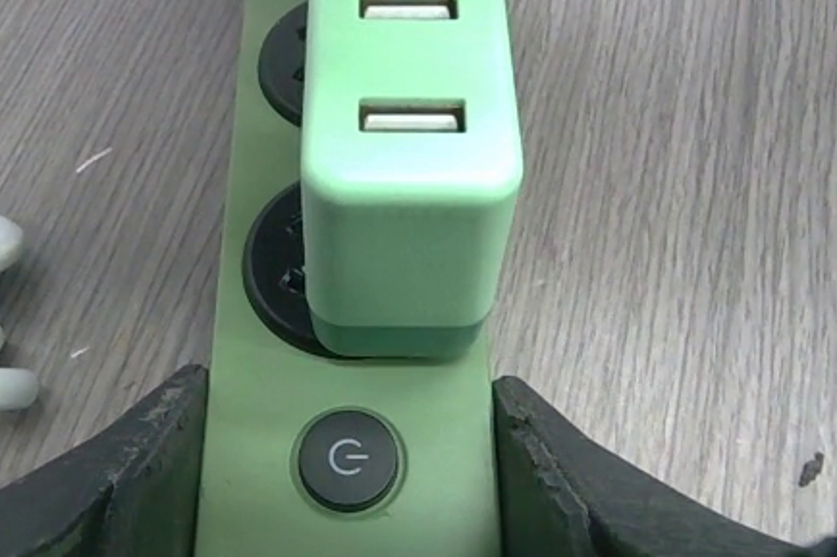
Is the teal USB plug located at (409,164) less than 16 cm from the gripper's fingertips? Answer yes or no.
yes
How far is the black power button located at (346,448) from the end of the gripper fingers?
The fingertips are 2.6 cm from the black power button located at (346,448).
